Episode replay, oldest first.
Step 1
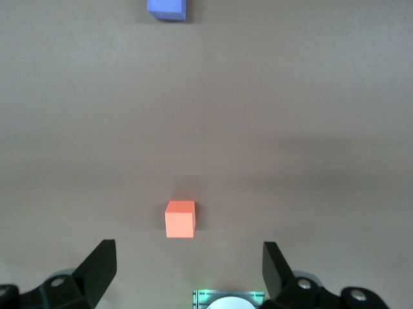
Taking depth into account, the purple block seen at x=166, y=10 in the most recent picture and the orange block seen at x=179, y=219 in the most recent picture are 411 millimeters apart.
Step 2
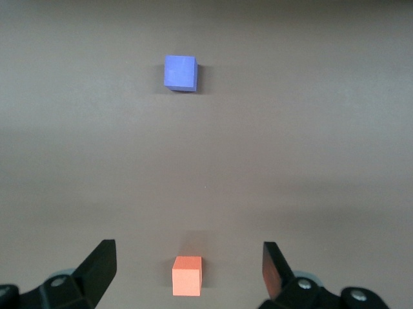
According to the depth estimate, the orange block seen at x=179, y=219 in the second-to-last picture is 550 millimeters from the camera.
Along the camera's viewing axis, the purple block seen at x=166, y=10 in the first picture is 421 millimeters out.
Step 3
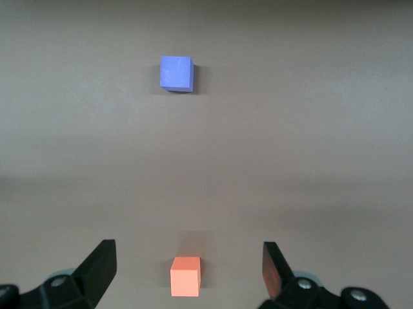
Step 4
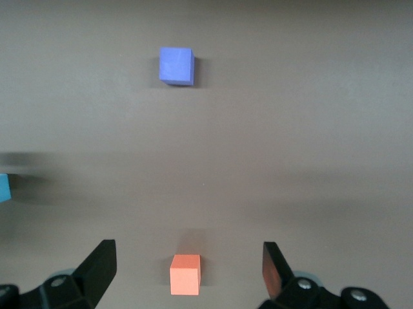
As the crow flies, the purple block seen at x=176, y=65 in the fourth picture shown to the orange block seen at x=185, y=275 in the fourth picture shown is 434 millimeters.
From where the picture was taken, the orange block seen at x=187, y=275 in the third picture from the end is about 547 millimeters away.
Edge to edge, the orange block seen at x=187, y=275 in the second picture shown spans 67 millimeters.
